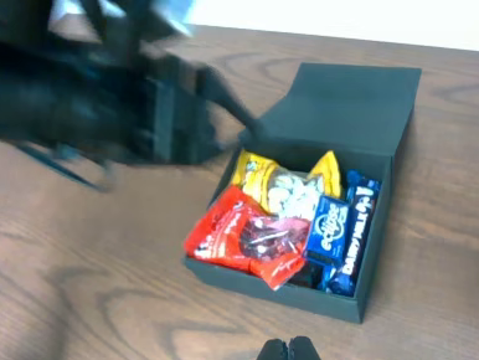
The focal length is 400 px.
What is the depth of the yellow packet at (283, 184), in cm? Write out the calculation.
True size ≈ 13.8 cm
Opposite edges: (232, 184), (340, 185)
Size in the image = √((340 − 232)² + (185 − 184)²) = 108 px
Depth = focal length × true size / size in the image = 400 × 13.8 / 108 = 51.1 cm
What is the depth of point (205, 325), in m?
0.489
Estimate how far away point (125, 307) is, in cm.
52.6
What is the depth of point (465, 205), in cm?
49.8
